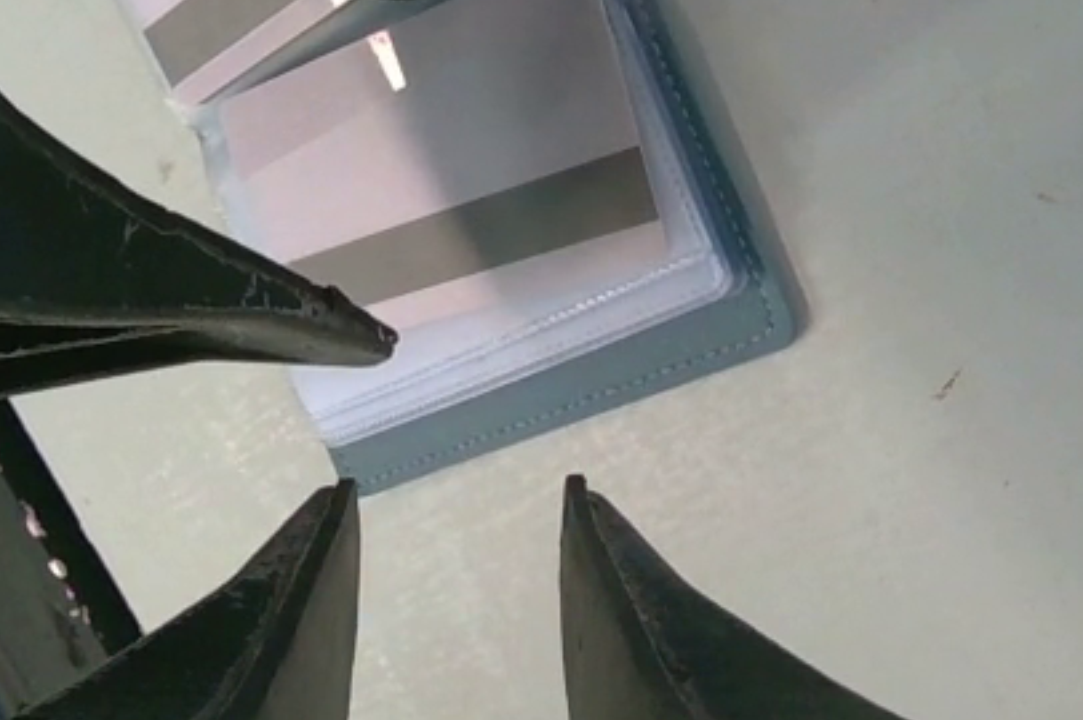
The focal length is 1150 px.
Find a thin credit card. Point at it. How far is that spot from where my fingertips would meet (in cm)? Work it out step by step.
Where the fingertips would meet: at (456, 510), depth ≈ 14.9 cm
Thin credit card: at (438, 164), depth ≈ 21.2 cm
Forward = object depth − fingertip depth = 21.2 − 14.9 = 6.3 cm
Right of the fingertips ≈ -0.4 cm
Down from the fingertips ≈ -5.7 cm
Straight-line distance = √(forward² + right² + down²) = √(6.3² + (-0.4)² + (-5.7)²) = 8.5 cm
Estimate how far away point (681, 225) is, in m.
0.194
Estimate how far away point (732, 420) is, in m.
0.211
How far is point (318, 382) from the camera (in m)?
0.241
